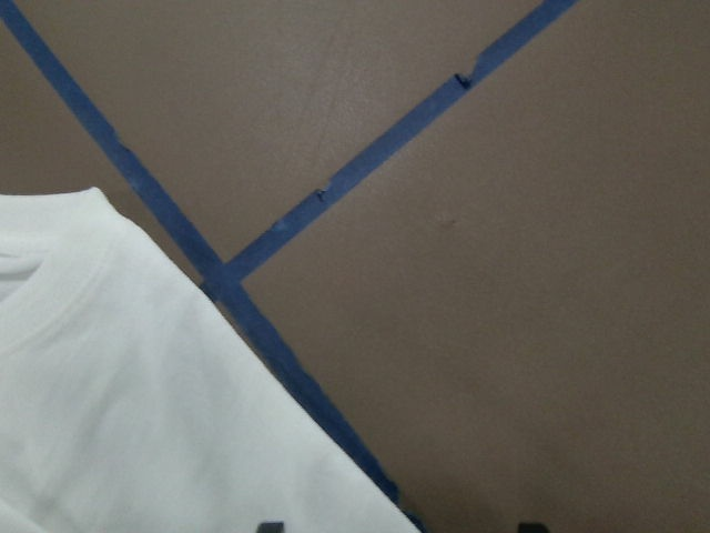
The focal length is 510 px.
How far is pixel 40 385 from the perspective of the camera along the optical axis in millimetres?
194

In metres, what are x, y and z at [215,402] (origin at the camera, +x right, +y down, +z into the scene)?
(-0.049, 0.048, 0.180)

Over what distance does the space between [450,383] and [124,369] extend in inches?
4.68

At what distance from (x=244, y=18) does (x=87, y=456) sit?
0.637 feet

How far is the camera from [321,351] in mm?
180

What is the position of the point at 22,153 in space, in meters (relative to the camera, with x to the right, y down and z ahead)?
(-0.151, -0.050, 0.232)

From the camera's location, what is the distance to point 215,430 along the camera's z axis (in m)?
0.177

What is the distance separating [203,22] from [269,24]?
0.033m

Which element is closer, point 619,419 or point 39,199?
point 619,419

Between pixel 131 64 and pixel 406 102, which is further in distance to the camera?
pixel 131 64

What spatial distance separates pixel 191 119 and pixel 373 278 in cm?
11.0

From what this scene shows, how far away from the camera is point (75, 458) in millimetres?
183

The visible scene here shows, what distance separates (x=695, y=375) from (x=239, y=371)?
0.148m

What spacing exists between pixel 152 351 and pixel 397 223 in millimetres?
102

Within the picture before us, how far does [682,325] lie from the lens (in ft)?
0.539

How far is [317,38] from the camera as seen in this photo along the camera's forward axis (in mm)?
224

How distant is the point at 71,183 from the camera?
0.222 meters

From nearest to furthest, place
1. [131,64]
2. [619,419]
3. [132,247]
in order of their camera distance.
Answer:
[619,419], [132,247], [131,64]

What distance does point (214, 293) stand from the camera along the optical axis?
196 mm

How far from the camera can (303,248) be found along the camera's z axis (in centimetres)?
19.4

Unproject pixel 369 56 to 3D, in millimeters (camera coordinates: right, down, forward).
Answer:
(6, -88, 216)

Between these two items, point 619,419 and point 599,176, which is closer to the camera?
point 619,419

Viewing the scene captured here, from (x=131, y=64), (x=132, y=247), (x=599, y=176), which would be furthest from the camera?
(x=131, y=64)
